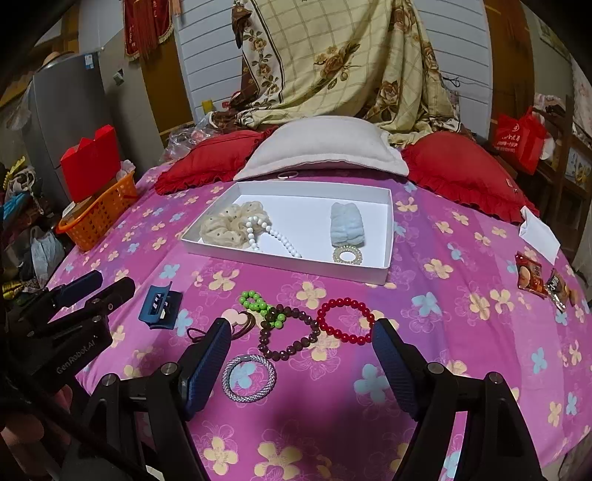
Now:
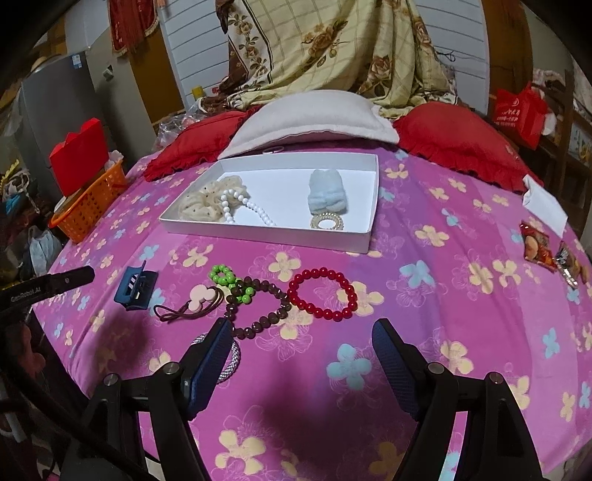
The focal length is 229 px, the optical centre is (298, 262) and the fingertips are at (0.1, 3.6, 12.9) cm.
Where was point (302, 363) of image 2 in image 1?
[331, 381]
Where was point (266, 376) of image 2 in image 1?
[299, 393]
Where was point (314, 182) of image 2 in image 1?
[336, 215]
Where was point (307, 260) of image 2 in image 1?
[331, 290]
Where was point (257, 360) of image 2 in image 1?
[291, 380]
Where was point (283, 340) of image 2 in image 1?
[314, 362]
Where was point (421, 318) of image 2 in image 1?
[430, 342]
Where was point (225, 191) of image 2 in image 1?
[250, 218]
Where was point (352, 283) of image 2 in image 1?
[372, 311]
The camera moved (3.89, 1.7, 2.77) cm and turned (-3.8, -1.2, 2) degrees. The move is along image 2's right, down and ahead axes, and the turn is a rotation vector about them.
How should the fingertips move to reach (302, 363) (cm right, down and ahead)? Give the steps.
Same point in image 1: (331, 381)
Lens distortion: too large to triangulate
Depth ≈ 18.3 cm
Right of the camera ≈ 0.3 cm
Down from the camera ≈ 8.6 cm
From the fingertips = (right, down, depth) - fingertips = (0.3, 8.6, 18.3) - (0.1, 3.6, 12.9) = (0.2, 5.0, 5.4) cm
Would the fingertips close on that exact spot? no
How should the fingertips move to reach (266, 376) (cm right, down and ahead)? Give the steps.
Same point in image 1: (299, 393)
Lens distortion: too large to triangulate
Depth ≈ 18.0 cm
Right of the camera ≈ -2.8 cm
Down from the camera ≈ 9.9 cm
From the fingertips = (right, down, depth) - fingertips = (-2.8, 9.9, 18.0) - (0.1, 3.6, 12.9) = (-2.9, 6.3, 5.1) cm
Would the fingertips close on that exact spot? no
